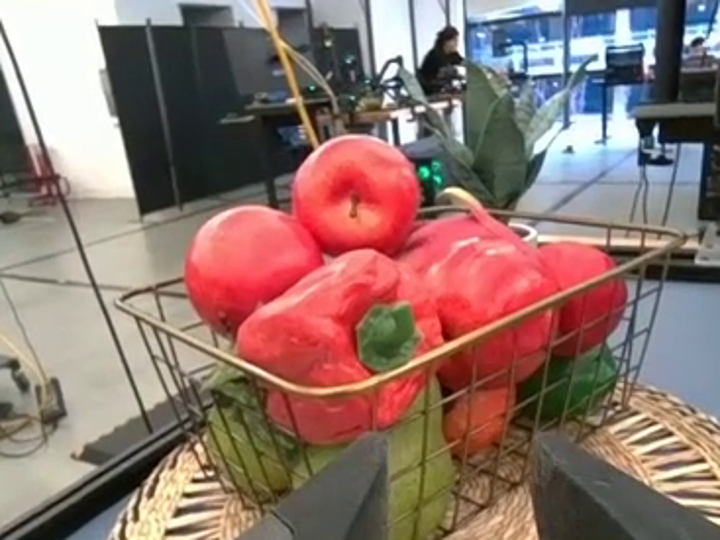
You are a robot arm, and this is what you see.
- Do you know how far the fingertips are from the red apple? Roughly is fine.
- approx. 293 mm
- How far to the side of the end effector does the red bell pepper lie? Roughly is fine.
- left 35 mm
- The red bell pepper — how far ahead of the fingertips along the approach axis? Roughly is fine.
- approx. 134 mm
